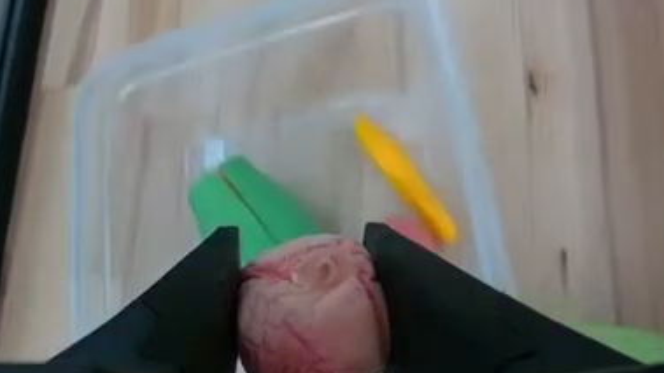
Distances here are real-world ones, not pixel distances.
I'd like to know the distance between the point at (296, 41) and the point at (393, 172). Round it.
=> 4 in.
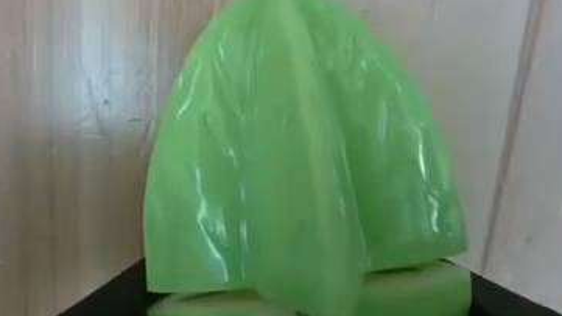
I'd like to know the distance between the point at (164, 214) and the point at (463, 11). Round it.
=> 3 in.
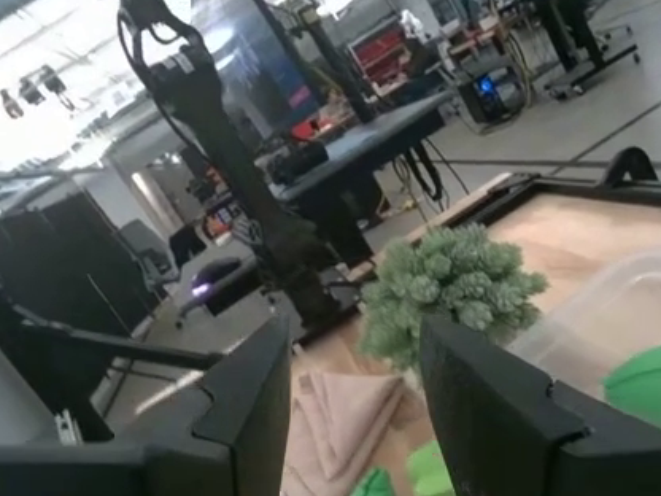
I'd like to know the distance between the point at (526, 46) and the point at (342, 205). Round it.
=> 180 in.
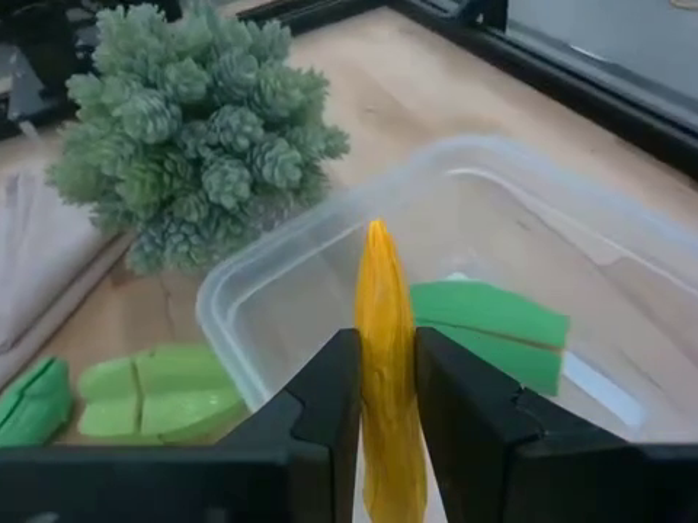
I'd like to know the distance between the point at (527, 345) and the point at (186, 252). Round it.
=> 6 in.
